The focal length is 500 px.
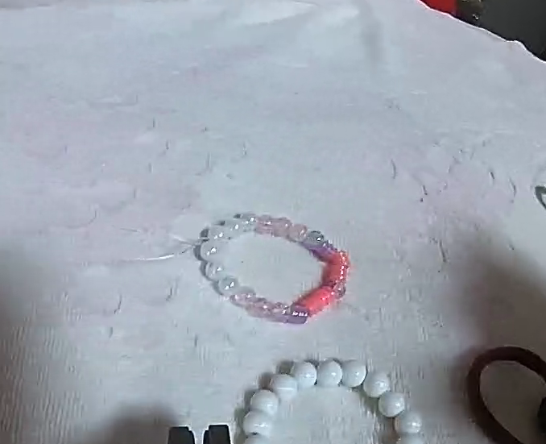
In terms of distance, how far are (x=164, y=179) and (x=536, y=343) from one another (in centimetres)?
18.1

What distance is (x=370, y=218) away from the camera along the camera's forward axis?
22.2 cm

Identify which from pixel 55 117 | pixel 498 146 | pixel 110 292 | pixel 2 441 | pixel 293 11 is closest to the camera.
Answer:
pixel 2 441

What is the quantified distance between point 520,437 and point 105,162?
0.205 m

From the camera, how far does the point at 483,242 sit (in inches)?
9.28

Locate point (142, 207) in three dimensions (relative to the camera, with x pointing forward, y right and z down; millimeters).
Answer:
(191, -51, -6)

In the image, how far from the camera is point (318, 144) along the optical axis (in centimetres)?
25.1

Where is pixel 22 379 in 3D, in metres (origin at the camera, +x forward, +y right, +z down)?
(0.128, -0.074, 0.046)

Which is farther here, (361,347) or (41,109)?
(41,109)

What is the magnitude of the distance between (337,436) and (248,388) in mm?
33

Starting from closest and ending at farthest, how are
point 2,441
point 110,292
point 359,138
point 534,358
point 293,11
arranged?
point 2,441, point 110,292, point 534,358, point 359,138, point 293,11

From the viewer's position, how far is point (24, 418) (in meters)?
0.121

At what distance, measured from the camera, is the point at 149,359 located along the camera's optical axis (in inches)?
5.79

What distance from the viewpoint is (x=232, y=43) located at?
321 millimetres

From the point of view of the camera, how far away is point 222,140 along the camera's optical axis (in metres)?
0.233

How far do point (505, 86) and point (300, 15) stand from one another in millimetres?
206

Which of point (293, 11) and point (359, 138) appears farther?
point (293, 11)

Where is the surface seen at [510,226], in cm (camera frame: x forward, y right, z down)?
(25.3, 13.3, -0.3)

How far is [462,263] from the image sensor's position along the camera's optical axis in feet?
0.723

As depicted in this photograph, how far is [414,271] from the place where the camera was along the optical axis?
20.8cm

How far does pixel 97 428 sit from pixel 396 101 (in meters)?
0.268

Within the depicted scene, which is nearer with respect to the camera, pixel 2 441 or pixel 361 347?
pixel 2 441

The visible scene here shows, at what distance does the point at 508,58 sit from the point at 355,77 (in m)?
0.330
